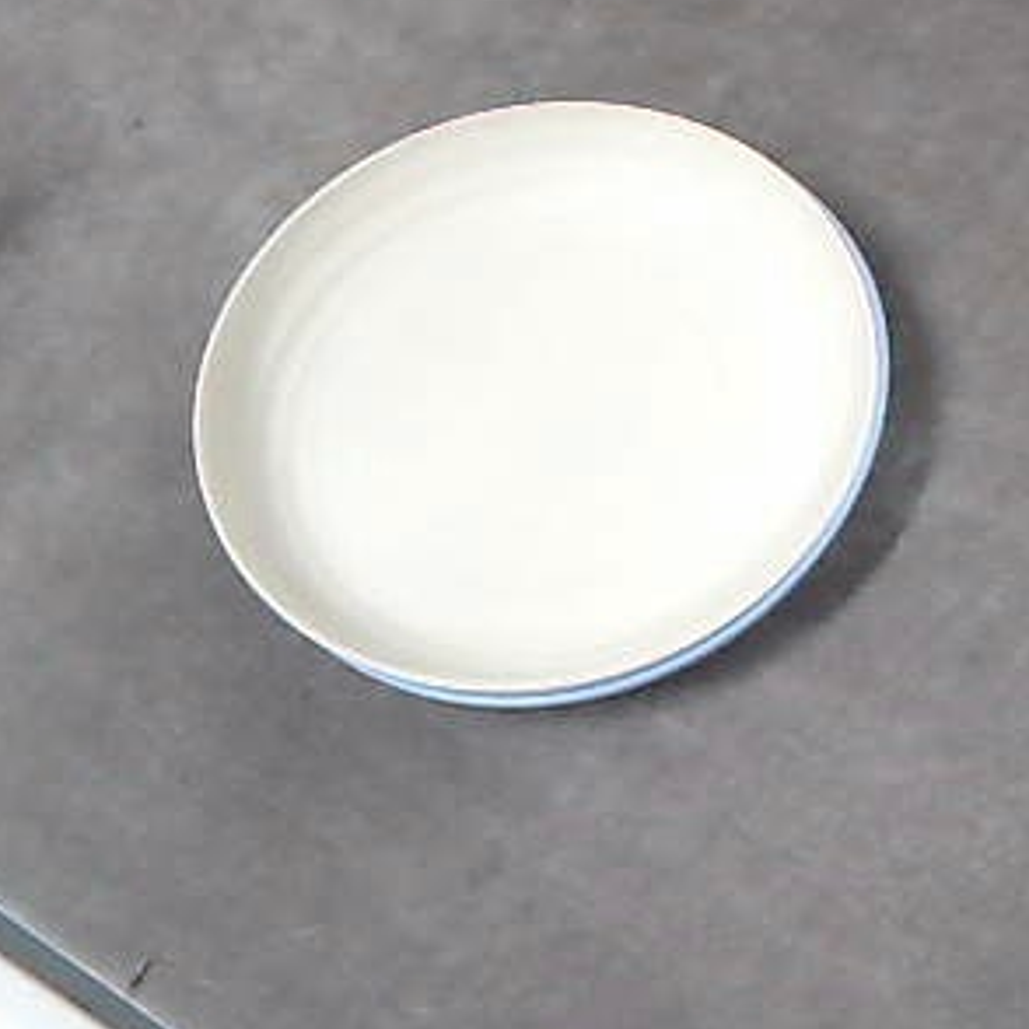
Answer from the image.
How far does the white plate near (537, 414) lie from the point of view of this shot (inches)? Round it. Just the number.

19

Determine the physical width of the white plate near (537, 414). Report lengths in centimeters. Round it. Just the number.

20

